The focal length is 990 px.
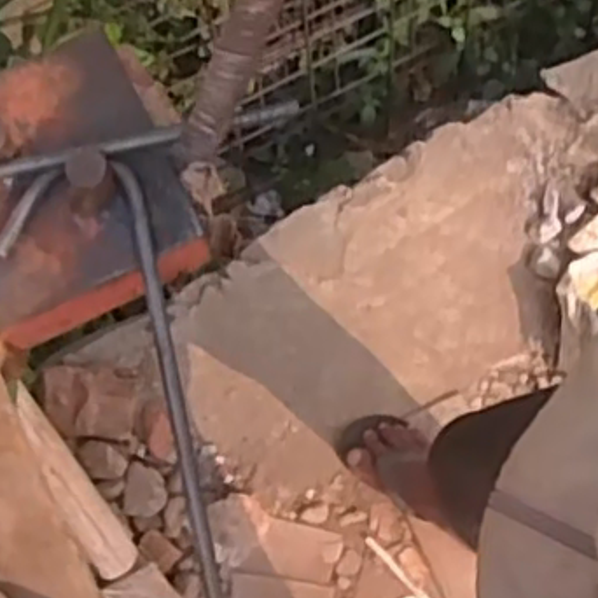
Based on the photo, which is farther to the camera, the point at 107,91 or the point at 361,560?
the point at 361,560

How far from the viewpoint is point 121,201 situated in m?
0.372

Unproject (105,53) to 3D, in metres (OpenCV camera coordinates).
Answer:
(-0.077, -0.098, 0.388)

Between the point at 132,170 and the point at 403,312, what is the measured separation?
107.0 centimetres

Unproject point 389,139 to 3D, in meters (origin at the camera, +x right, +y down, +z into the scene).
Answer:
(0.173, -0.311, 1.932)

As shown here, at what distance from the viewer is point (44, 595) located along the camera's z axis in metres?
0.343

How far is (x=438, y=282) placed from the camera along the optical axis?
143.2 centimetres

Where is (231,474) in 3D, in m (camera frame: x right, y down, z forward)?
(-0.090, 0.234, 1.318)

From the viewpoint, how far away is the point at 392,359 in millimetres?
1404

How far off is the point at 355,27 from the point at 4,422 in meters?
1.512

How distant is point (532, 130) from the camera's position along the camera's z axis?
1488 mm

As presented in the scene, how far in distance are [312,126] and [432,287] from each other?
51.6 cm

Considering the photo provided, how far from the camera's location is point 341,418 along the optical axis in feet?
4.470

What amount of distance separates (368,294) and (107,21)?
2.409ft

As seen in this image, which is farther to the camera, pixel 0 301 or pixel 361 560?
pixel 361 560

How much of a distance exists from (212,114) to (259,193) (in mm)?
1525

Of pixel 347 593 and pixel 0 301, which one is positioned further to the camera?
pixel 347 593

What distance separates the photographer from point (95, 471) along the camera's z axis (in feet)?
4.192

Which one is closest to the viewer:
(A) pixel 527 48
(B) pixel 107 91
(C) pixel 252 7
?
(C) pixel 252 7

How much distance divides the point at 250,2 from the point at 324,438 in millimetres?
1050

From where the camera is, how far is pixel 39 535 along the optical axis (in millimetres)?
349

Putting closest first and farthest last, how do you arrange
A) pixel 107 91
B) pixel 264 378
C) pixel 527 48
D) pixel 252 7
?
pixel 252 7, pixel 107 91, pixel 264 378, pixel 527 48

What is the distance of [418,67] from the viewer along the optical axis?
182.1 centimetres
